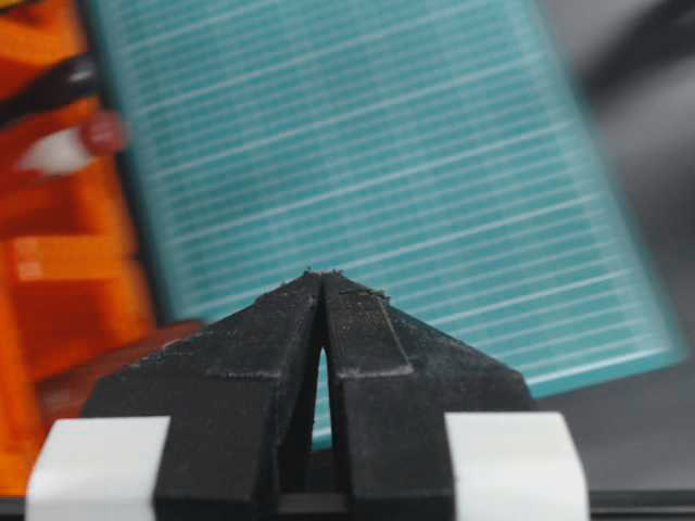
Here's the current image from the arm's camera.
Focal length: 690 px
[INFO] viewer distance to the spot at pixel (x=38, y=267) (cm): 29.3
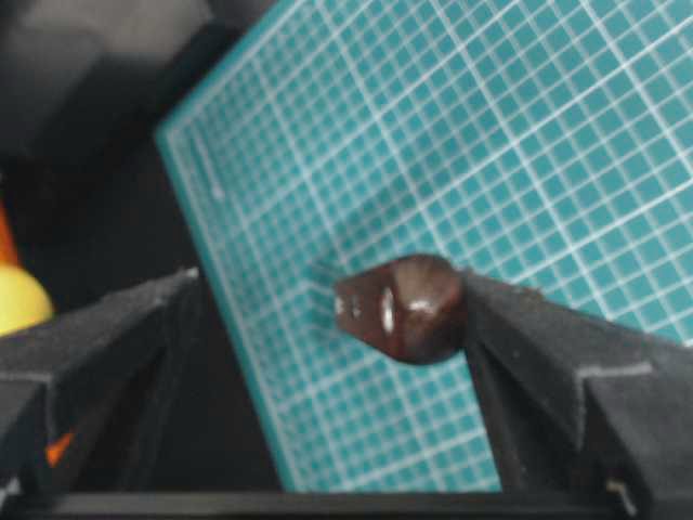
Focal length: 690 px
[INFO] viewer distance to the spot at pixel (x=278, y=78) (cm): 36.8
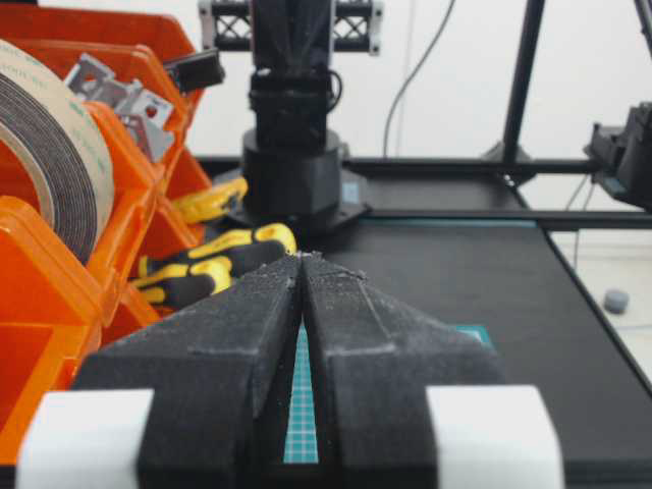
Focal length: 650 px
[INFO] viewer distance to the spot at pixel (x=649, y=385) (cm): 54.6
